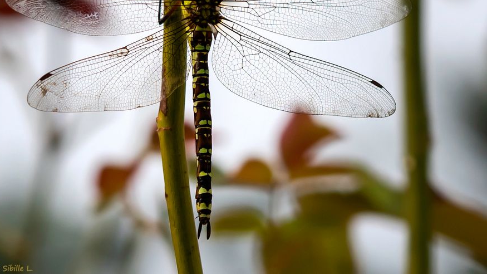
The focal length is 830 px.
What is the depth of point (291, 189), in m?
0.23
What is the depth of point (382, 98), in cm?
20.5
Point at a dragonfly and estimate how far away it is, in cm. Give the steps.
Pixel: (203, 39)
Edges: (5, 0), (401, 19)
Size in pixels = √((401 − 5)² + (19 − 0)²) = 396 px
Actual size ≈ 9.8 cm
Distance from the camera = focal length × actual size ÷ size in pixels = 830 × 9.8 ÷ 396 = 20.5 cm
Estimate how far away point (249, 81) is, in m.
0.21
